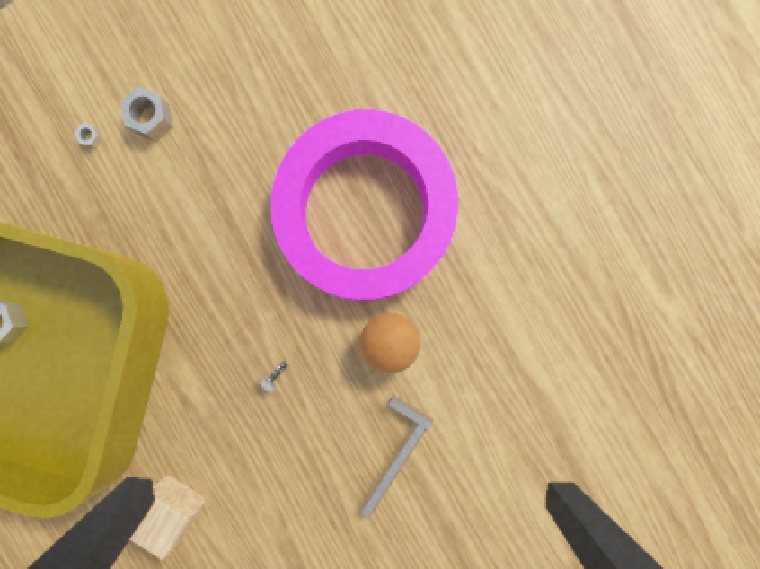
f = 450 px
| end effector aim correction toward the cube located at (167, 517) (meters; count right and down as positive) | [-0.112, +0.112] |
| viewer distance to the roll of tape located at (374, 142) (meters) | 0.265 |
| lateral correction for the roll of tape located at (374, 142) (meters; use signs: + is right) | +0.014 |
| jaw tip to the ball located at (390, 343) distance (meters) | 0.151 |
| distance from fingertips to the bolt located at (272, 377) (meters) | 0.186 |
| lateral and vertical gripper move to the nut located at (139, 106) (meters; positive means right and down) | [-0.136, -0.133] |
| Euclidean distance to the hex key located at (399, 455) from fingertips (meters) | 0.184 |
| Cam view up-or-down from the tool axis for the roll of tape located at (374, 142) | up |
